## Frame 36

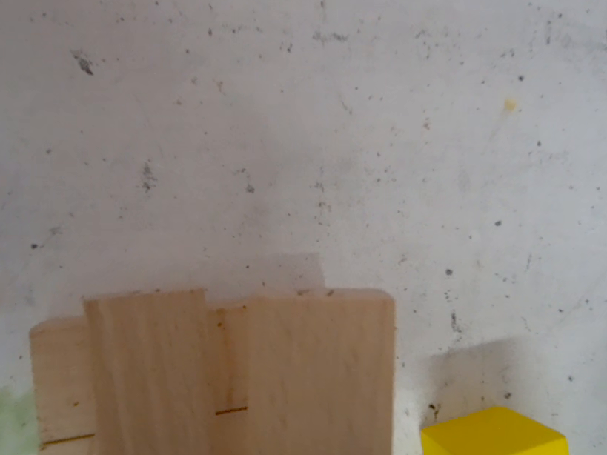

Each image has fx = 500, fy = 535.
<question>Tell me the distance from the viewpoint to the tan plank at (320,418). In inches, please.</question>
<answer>3.2 inches.</answer>
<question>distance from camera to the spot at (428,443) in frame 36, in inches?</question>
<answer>5.7 inches.</answer>
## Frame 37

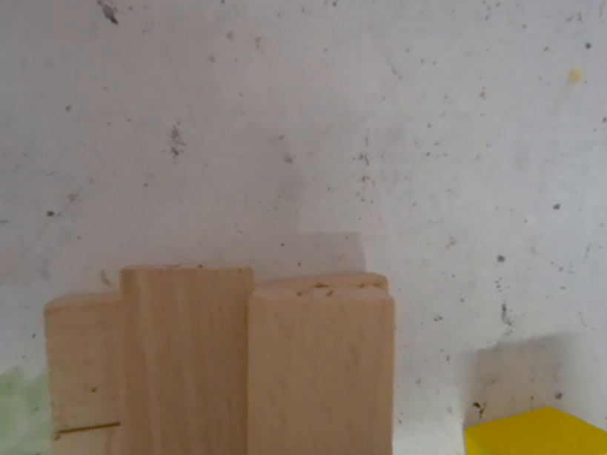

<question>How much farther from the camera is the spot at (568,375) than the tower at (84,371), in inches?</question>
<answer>1.6 inches.</answer>
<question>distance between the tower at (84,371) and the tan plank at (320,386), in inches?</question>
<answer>2.1 inches.</answer>
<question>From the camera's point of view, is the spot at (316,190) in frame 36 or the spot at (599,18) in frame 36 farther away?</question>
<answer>The spot at (599,18) in frame 36.</answer>
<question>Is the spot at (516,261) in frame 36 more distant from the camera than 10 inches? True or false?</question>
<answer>False.</answer>
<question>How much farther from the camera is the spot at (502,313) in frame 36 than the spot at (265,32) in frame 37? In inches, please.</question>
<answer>1.3 inches.</answer>
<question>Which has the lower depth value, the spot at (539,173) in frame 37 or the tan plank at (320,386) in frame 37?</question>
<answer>The tan plank at (320,386) in frame 37.</answer>
